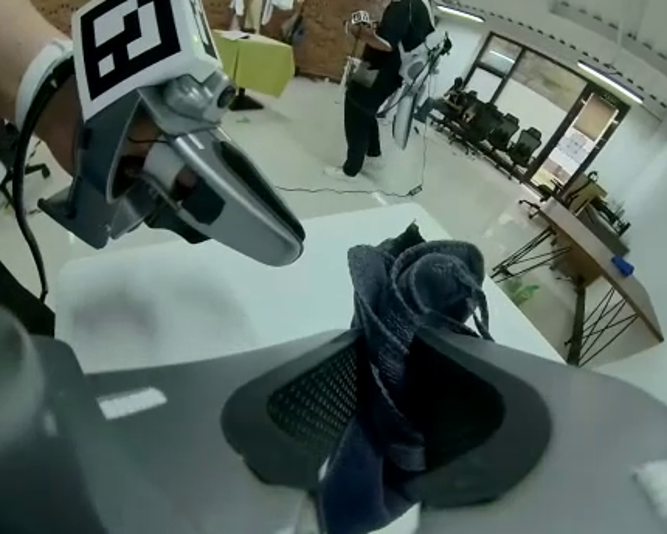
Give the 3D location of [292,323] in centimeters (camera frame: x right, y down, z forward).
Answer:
(-4.6, 6.3, 27.0)

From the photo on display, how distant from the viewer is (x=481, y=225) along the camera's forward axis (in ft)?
6.89

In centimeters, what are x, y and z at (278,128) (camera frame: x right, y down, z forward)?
(-61.1, -135.0, 213.7)

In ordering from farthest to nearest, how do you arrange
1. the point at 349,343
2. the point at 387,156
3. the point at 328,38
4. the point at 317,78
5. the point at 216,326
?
the point at 317,78, the point at 328,38, the point at 387,156, the point at 216,326, the point at 349,343

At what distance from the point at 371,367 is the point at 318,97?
13.206 ft

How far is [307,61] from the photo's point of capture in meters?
3.44

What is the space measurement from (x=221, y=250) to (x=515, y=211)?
3.54m

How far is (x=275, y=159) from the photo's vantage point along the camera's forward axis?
179.2cm

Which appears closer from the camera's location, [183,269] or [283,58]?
[183,269]

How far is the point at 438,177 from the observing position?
252.7 centimetres

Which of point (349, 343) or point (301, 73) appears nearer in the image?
point (349, 343)

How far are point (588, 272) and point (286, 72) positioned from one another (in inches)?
156.20

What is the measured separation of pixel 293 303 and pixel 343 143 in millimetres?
2465

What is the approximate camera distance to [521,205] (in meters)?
2.77

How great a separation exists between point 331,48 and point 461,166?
11.198 feet

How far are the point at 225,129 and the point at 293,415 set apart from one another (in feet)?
7.77

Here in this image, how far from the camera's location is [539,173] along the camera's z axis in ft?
10.62

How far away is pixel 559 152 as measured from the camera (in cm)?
277.9

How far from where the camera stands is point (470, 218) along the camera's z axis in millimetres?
2137

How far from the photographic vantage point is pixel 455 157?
320.6 cm

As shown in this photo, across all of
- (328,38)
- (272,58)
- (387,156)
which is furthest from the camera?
(328,38)

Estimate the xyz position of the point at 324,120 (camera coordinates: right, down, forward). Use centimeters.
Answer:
(-17.8, -179.5, 260.4)

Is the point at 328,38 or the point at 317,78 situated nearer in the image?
the point at 328,38
